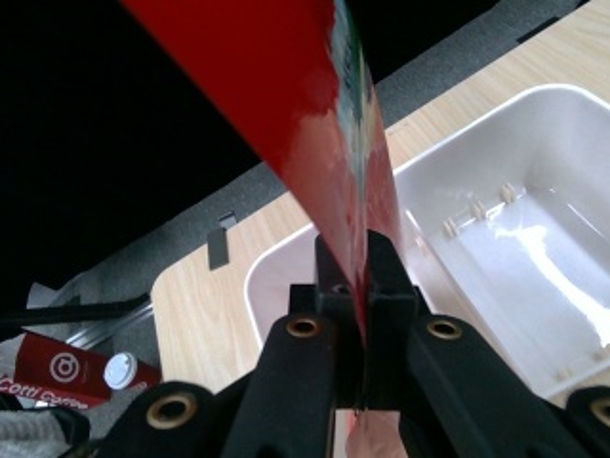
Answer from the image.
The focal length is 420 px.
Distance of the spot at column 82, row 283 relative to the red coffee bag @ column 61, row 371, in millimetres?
about 447 mm

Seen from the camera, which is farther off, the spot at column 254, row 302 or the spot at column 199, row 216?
the spot at column 199, row 216

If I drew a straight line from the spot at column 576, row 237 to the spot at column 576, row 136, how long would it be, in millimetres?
about 70 mm

